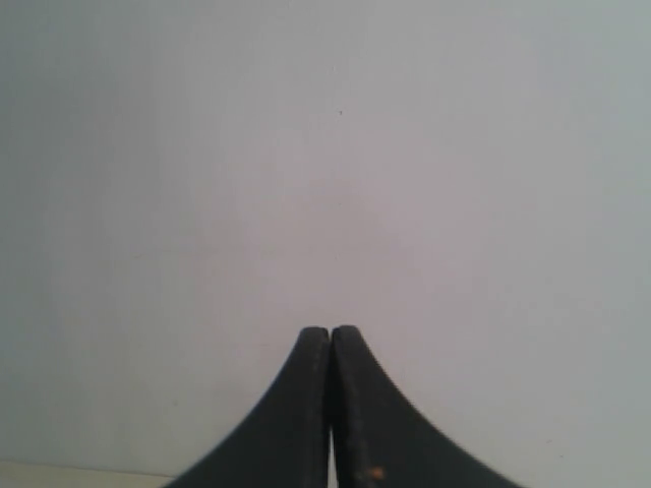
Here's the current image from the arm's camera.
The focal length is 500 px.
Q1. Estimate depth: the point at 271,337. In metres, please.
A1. The camera is 0.68 m from the point at 271,337.

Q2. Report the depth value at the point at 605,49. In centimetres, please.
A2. The camera is 52 cm from the point at 605,49.

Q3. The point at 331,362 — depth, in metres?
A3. 0.10 m, roughly.

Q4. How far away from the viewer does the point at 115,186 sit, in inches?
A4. About 27 in.

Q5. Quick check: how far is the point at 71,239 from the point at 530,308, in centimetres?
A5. roughly 62 cm

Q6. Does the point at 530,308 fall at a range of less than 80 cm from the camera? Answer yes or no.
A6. Yes

